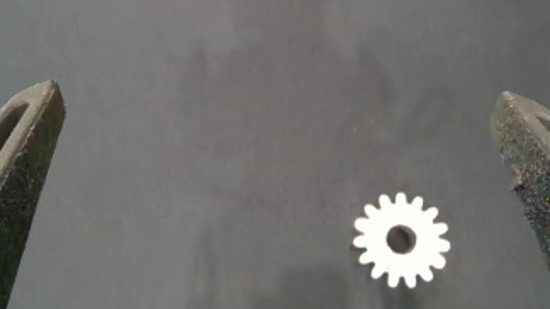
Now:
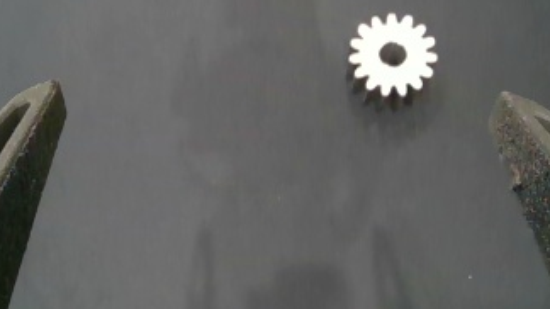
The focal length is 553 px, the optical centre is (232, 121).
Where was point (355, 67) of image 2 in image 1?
[360, 249]
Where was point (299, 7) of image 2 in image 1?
[302, 163]
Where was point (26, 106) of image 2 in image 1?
on the gripper
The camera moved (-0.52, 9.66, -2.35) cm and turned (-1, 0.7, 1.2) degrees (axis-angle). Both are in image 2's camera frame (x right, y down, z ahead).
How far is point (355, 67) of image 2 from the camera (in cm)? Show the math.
Match in image 1: (360, 249)
Lens distortion: small
Corrected for the turn = (360, 249) rotated by (1, -0.7, -1.2) degrees = (355, 236)
Parallax in y = 236 − 67 = 169 px
Pixels from centre = 236 − 121 = 115 px
Depth = (focal length × move down − pixels from centre × move ahead) / parallax = (553 × 9.66 − 115 × (-2.35)) / 169 = (5341.98 − (-270.25)) / 169 = 5612.23 / 169 = 33.2 cm
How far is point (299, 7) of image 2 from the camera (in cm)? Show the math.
Match in image 1: (302, 163)
Lens distortion: small
Corrected for the turn = (302, 163) rotated by (1, -0.7, -1.2) degrees = (296, 152)
Parallax in y = 152 − 7 = 145 px
Pixels from centre = 152 − 121 = 31 px
Depth = (focal length × move down − pixels from centre × move ahead) / parallax = (553 × 9.66 − 31 × (-2.35)) / 145 = (5341.98 − (-72.85)) / 145 = 5414.83 / 145 = 37.3 cm
